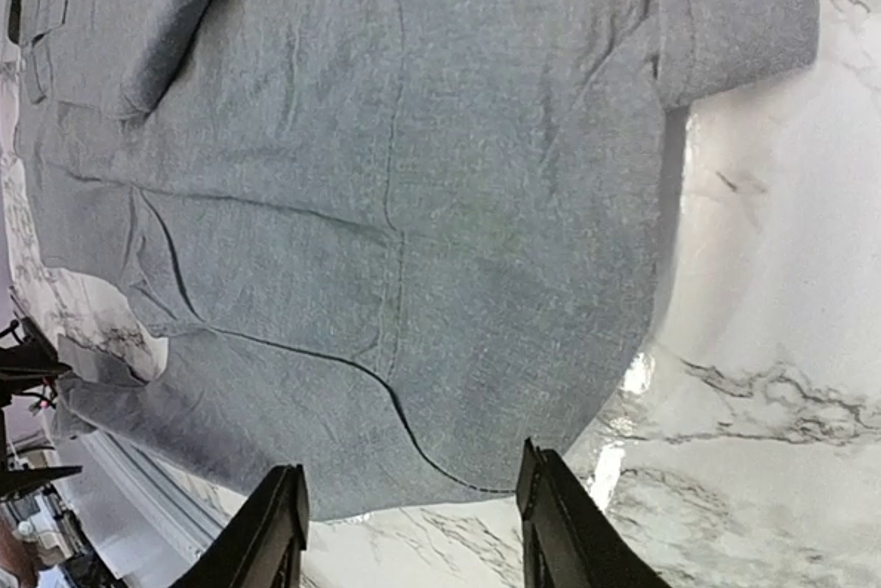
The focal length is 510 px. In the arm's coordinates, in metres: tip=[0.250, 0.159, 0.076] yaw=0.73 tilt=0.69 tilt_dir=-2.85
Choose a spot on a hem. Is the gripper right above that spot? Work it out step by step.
Hem: at (422, 456)
Where the gripper would land: (524, 376)
Error right in the picture ≈ -0.037 m
Error up in the picture ≈ -0.044 m
Picture right, in the arm's axes = (cos(yaw), sin(yaw)) = (cos(0.73), sin(0.73)) = (0.745, 0.667)
Picture up, in the arm's axes = (-sin(yaw), cos(yaw)) = (-0.667, 0.745)
Move = error right · picture right + error up · picture up = -0.037 · (0.745, 0.667) + (-0.044) · (-0.667, 0.745) = (0.002, -0.057) m
Target = tip + move = (0.250, 0.159) + (0.002, -0.057) = (0.252, 0.102) m
Length of the move = √(0.002² + (-0.057)²) = 0.057 m
Lined up (within 0.02 m)? 0.057 ≥ 0.02, so no
